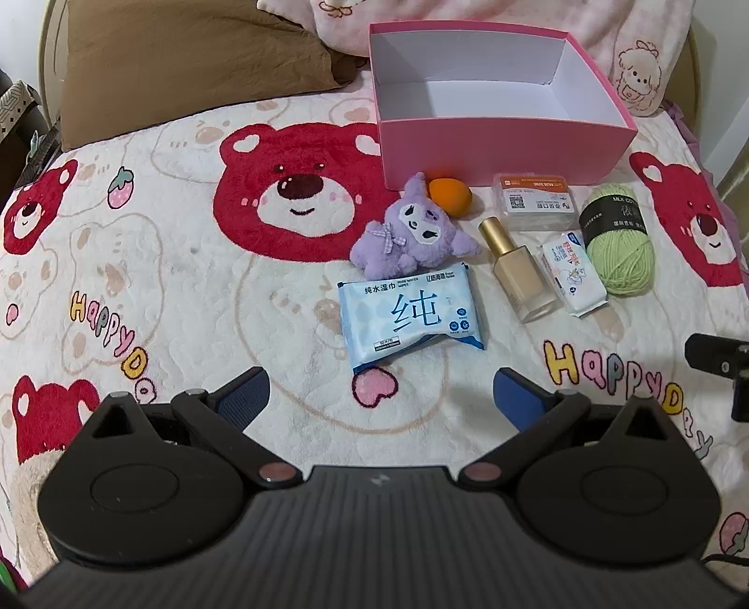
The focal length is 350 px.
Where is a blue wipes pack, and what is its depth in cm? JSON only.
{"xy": [412, 316], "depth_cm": 30.2}
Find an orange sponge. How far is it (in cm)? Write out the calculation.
Position in the image: (451, 190)
Opposite edges: (434, 178), (469, 211)
Apparent size = √((469 - 434)² + (211 - 178)²) = 48 px
Actual size ≈ 5.0 cm
Depth = focal length × actual size / apparent size = 350 × 5.0 / 48 = 36.5 cm
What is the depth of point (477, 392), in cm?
28.8
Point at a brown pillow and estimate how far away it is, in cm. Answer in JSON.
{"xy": [187, 61], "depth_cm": 39.5}
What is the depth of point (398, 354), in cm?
30.7
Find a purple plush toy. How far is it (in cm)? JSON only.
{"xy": [414, 231], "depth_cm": 32.1}
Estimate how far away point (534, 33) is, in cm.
34.8
